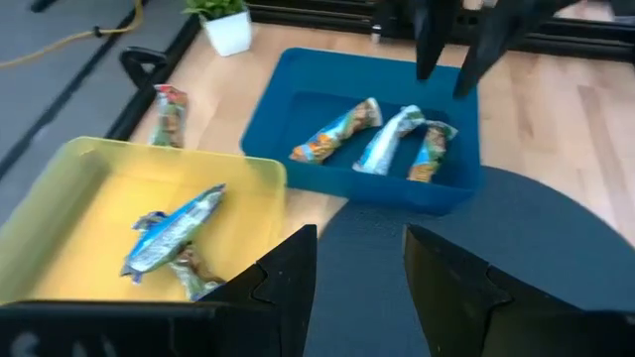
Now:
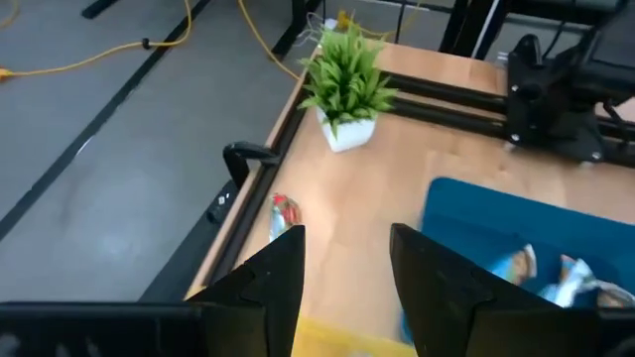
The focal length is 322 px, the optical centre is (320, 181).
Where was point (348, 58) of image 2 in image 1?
out of view
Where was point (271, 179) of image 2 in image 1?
[163, 79]
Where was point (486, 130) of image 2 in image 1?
[357, 27]
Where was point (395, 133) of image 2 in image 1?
[279, 38]
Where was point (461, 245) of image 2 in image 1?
[323, 111]
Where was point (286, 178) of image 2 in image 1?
[177, 78]
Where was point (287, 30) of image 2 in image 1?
hidden
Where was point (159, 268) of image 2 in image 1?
hidden
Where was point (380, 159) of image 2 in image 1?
[262, 57]
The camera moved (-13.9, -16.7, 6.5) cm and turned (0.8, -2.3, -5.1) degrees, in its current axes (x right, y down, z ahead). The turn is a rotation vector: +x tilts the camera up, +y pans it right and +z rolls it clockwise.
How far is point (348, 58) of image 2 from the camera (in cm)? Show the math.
Same point in image 1: out of view, so can't triangulate
Depth ≈ 35.9 cm
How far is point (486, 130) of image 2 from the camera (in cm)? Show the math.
Same point in image 1: (357, 27)
Lens distortion: small
Without the rotation = (357, 27) rotated by (-0.8, 2.3, 5.1) degrees = (383, 36)
Shift in x = 383 - 486 = -103 px
Pixels from centre = 383 - 320 = 63 px
Depth = (focal length · move right - pixels from centre · move ahead) / shift = (322 · (-13.9) - 63 · 6.5) / (-103) = (-4475.8 - 409.5) / (-103) = -4885.3 / (-103) = 47.4 cm
